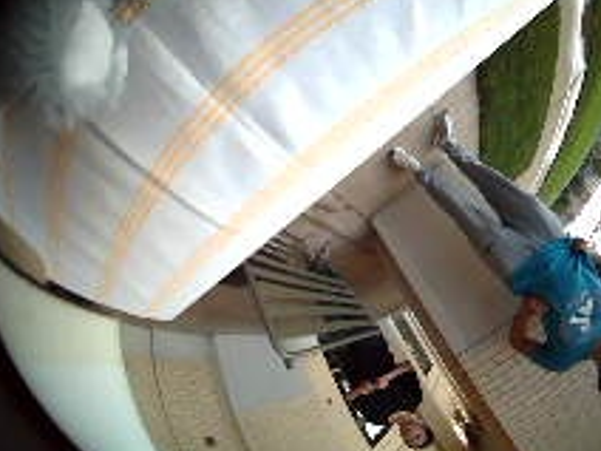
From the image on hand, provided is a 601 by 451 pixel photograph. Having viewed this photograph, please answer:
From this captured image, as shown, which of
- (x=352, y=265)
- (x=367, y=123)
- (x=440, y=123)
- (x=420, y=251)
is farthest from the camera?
(x=352, y=265)

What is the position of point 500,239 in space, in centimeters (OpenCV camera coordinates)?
(85.9, 12.7, 70.3)

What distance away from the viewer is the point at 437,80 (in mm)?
103

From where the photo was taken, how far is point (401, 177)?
4.516 feet

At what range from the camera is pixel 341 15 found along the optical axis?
2.60 inches

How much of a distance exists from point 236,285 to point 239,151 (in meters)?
0.820

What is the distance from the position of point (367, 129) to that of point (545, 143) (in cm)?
406.7

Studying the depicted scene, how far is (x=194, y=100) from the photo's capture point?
0.087 m

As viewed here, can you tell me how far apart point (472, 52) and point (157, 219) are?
25.8cm

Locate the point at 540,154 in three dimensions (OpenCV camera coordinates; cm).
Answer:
(373.6, -83.0, 188.3)

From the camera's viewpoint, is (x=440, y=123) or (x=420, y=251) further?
(x=420, y=251)

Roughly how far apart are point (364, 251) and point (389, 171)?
1.013 meters

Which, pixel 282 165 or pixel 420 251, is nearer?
pixel 282 165

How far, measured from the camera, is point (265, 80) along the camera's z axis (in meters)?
0.087

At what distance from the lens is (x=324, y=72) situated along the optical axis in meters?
0.089

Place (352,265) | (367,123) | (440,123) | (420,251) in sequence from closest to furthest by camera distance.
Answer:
(367,123) → (440,123) → (420,251) → (352,265)

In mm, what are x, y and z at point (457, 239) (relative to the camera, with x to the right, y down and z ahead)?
(995, 150, 1173)

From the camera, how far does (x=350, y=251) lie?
1996 mm

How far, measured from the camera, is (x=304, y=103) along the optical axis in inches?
4.00

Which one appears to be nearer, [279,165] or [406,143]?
[279,165]

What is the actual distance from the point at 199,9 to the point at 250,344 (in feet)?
12.760

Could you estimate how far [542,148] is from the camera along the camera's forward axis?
5.852 feet

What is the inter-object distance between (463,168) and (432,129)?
0.337 m
